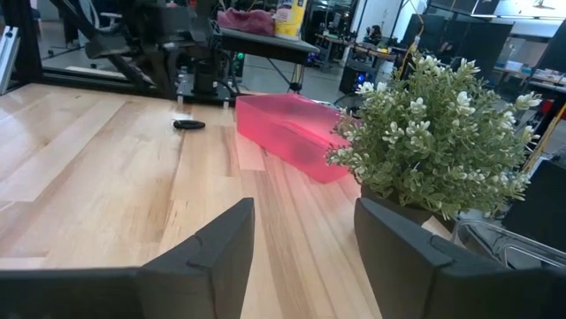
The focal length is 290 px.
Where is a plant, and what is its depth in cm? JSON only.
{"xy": [437, 150], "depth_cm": 23.3}
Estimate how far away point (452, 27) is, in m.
4.082
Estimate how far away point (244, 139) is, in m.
0.565
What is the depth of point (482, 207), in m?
0.259
